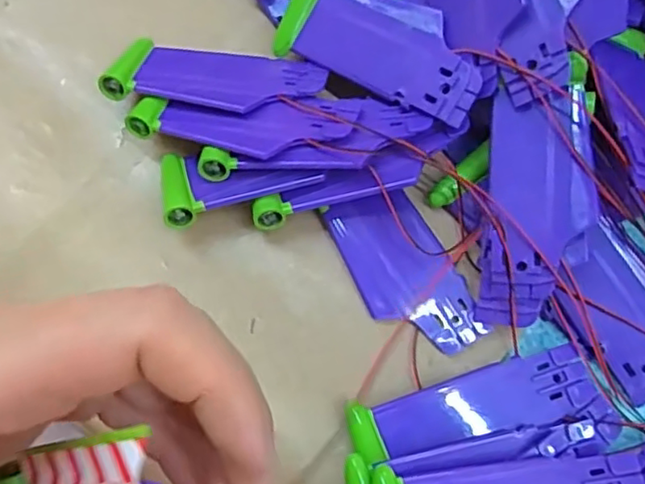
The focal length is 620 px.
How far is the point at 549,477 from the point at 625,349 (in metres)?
0.058

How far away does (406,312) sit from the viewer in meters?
0.247

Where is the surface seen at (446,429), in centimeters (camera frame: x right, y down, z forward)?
(4.5, 6.8, 22.5)

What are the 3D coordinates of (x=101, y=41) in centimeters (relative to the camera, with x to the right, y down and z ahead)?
(-10.3, -9.4, 29.2)

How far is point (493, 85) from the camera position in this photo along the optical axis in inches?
9.29

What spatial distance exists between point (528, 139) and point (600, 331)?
0.077 m

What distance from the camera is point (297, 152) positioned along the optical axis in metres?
0.240

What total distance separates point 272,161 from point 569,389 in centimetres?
13.9

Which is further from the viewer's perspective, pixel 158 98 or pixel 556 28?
pixel 158 98

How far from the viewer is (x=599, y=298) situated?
23.4 cm

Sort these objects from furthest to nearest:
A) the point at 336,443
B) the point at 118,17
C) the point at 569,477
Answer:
the point at 118,17 > the point at 336,443 > the point at 569,477

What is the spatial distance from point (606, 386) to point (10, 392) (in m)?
0.205

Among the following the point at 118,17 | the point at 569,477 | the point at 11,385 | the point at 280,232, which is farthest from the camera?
the point at 118,17

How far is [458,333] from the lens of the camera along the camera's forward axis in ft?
0.793

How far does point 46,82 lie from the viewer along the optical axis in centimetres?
28.3

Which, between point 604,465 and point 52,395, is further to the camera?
point 604,465

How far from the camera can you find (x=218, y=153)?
24.3 centimetres

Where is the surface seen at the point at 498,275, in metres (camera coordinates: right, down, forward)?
(0.066, 0.012, 0.233)

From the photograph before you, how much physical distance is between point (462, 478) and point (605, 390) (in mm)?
69

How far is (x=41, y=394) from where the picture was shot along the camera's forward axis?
0.414 feet

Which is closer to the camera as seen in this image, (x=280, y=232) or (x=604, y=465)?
(x=604, y=465)

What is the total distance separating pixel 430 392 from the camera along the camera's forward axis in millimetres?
232

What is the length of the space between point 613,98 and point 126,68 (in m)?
0.189
